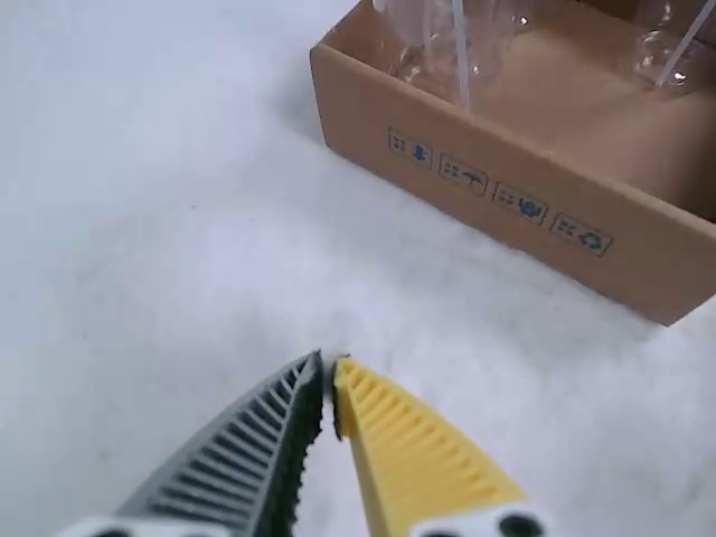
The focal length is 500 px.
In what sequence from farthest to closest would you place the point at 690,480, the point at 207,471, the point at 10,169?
1. the point at 10,169
2. the point at 690,480
3. the point at 207,471

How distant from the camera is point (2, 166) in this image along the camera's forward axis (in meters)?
0.22

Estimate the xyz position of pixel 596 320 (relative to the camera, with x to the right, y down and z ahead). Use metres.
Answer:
(0.082, 0.018, 0.176)

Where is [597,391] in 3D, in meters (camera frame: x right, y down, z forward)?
(0.078, 0.040, 0.165)

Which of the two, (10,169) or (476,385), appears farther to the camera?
(10,169)

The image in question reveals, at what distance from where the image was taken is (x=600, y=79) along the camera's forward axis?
0.23 m

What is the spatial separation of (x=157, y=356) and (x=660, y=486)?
0.17m

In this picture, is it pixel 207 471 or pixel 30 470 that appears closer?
pixel 207 471

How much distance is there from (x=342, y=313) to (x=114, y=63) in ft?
0.58

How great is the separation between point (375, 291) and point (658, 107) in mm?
149

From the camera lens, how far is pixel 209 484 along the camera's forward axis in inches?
3.25

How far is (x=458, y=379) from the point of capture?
0.551 feet

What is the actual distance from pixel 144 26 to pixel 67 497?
0.22 m

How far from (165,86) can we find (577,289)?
0.20 metres

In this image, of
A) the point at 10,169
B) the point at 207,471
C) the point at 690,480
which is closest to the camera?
the point at 207,471

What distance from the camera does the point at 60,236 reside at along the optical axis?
0.20 metres

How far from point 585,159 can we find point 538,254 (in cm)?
5.6

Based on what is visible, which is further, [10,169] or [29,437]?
[10,169]

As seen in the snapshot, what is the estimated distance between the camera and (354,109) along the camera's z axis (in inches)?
7.02

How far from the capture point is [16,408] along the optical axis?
169 millimetres

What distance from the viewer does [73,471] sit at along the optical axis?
15.9 cm

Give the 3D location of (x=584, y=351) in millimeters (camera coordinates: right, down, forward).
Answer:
(76, 28, 171)

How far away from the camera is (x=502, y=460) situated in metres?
0.16
